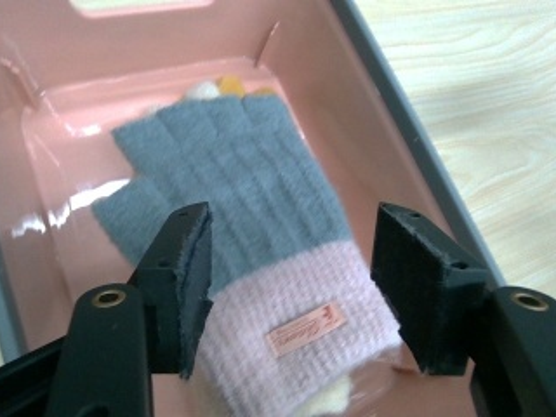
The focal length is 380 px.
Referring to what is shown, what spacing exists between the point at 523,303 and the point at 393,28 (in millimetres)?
341

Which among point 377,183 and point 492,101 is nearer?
point 377,183

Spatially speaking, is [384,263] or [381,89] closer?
[384,263]

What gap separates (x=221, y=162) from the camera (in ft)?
0.603

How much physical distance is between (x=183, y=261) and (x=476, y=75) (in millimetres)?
380

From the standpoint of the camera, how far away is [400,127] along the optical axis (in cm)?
20.2

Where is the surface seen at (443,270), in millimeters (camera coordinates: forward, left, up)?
(73, -31, -12)

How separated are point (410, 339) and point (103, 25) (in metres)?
0.218

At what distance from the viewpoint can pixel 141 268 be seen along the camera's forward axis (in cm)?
7.1

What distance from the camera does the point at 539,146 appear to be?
0.359m

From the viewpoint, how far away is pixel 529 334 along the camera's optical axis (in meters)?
0.059

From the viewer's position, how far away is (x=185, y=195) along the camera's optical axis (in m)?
0.167

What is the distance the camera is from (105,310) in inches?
2.46

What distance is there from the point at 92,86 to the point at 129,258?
143mm

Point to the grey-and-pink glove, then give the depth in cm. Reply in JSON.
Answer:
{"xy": [258, 226], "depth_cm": 16.3}

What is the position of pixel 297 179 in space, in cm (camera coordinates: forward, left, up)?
(18.4, -0.9, 1.4)

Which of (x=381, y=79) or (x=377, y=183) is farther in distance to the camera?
(x=377, y=183)

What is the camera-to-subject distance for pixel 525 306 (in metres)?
0.066
